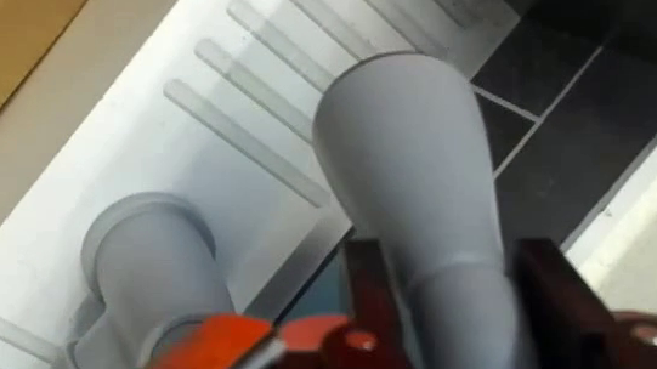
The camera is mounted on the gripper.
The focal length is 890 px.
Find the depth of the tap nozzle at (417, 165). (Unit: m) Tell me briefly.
Roughly 0.176 meters.
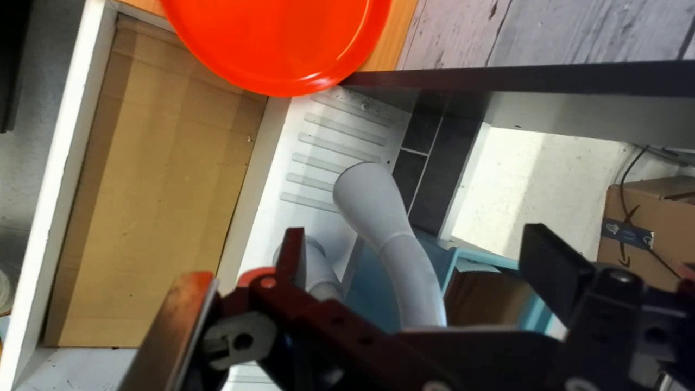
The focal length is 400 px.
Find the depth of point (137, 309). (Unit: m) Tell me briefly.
Roughly 0.420 meters.
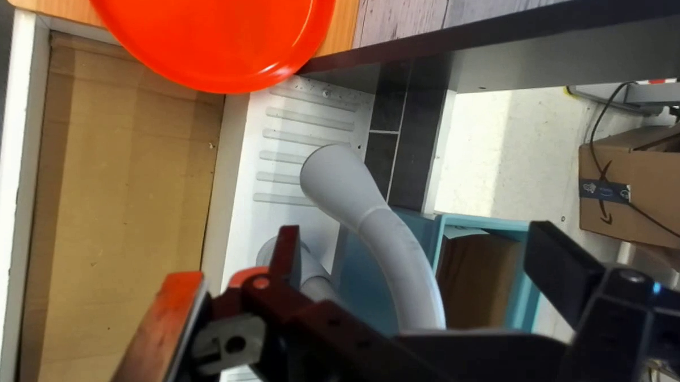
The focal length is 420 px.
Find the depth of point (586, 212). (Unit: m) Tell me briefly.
Roughly 1.560 meters.
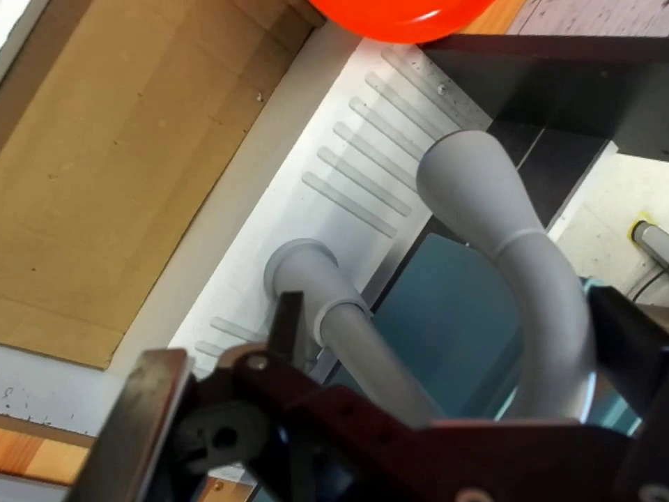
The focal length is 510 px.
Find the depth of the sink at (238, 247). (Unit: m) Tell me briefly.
Roughly 0.324 meters.
